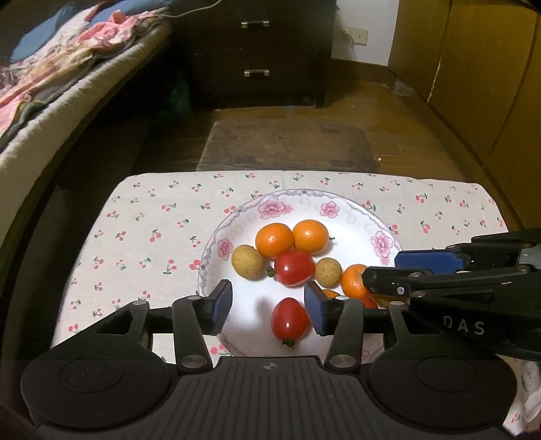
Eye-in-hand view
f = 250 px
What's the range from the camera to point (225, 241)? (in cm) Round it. 23 cm
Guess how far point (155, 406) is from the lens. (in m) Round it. 0.04 m
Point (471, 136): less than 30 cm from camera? no
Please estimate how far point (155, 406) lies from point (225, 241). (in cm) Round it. 20 cm
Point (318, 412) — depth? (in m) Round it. 0.04 m
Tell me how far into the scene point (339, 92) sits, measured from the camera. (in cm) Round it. 106 cm
